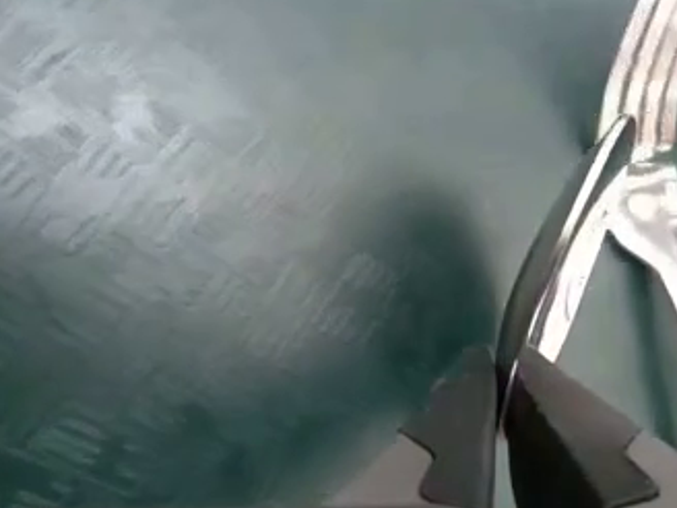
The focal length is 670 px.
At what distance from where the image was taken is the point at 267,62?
10.7 cm

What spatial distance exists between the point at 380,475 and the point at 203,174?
5.5 cm

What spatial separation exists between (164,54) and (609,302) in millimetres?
99

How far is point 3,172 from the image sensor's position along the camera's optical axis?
3.60 inches

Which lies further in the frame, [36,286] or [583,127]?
[583,127]

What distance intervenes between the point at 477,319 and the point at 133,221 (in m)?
0.06

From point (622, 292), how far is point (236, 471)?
0.09 meters

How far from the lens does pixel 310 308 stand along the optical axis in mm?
109

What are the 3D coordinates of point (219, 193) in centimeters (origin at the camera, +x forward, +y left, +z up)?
(10.3, 1.7, 0.9)

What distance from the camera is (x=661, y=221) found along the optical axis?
14.2cm

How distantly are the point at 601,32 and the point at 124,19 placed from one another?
98 mm

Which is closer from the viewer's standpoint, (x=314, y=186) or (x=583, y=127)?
(x=314, y=186)

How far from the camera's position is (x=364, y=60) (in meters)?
0.12

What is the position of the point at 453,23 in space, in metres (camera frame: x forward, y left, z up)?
(0.124, -0.022, 0.043)

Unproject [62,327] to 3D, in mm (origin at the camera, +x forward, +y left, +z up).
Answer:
(94, 36, -10)

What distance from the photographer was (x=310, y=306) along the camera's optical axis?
0.358 ft

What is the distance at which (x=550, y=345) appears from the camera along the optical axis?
4.88 inches

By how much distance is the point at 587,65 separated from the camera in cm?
13.8

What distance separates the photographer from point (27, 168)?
93 mm

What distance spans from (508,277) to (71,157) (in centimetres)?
7.7
